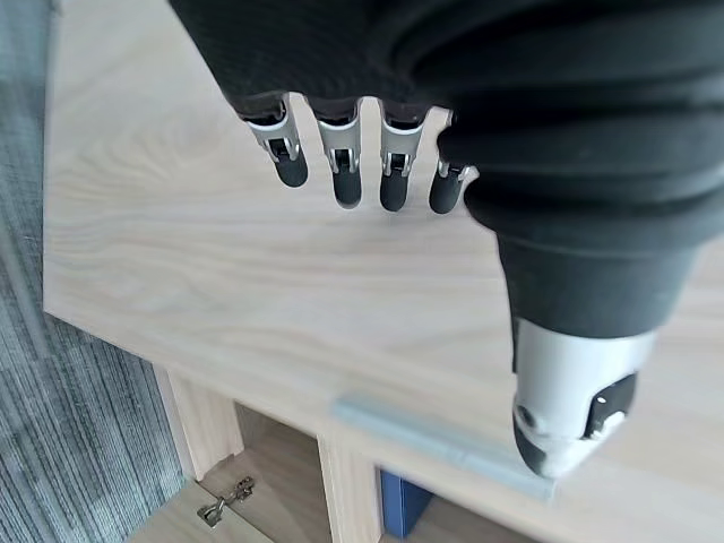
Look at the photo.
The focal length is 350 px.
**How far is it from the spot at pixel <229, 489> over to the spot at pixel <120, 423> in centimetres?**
24.0

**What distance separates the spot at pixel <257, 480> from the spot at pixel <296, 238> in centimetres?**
62.0

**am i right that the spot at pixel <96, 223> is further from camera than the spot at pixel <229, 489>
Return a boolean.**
false

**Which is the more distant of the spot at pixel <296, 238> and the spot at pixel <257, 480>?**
spot at pixel <257, 480>

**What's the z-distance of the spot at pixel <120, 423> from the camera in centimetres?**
67.2

